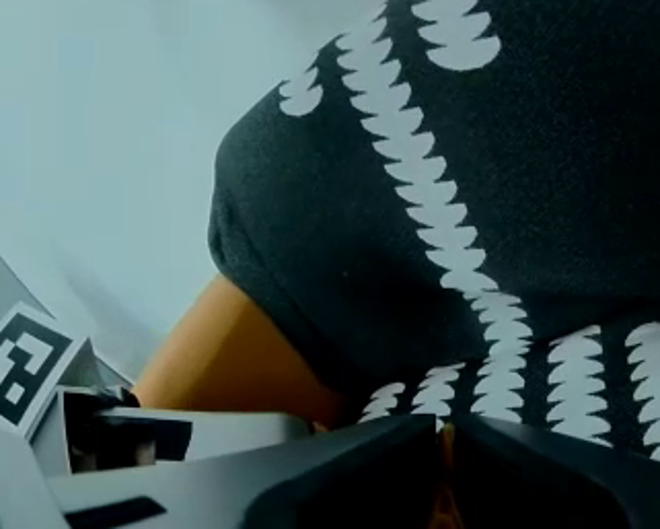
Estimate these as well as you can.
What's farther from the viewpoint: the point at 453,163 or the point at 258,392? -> point at 258,392
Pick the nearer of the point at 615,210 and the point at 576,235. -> point at 615,210
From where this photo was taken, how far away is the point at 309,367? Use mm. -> 348
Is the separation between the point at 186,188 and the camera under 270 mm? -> no
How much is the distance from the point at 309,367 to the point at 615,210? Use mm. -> 326
